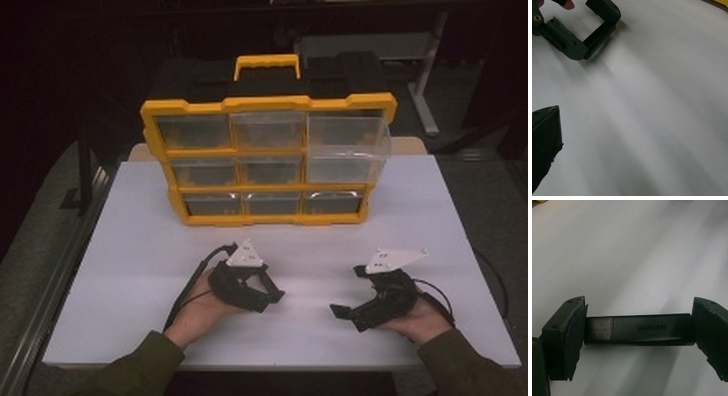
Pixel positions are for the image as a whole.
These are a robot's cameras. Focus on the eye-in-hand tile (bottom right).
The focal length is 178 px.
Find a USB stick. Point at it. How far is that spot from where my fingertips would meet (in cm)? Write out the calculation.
Where the fingertips would meet: at (638, 310), depth ≈ 11.4 cm
USB stick: at (640, 330), depth ≈ 8.5 cm
Forward = object depth - fingertip depth = 8.5 - 11.4 = -2.9 cm
Right of the fingertips ≈ -0.2 cm
Down from the fingertips ≈ 0.8 cm
Total distance = sqrt(forward^2 + right^2 + down^2) = sqrt((-2.9)^2 + (-0.2)^2 + 0.8^2) = 3.0 cm
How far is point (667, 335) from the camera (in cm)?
8.4
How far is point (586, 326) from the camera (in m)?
0.09
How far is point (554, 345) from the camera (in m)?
0.07
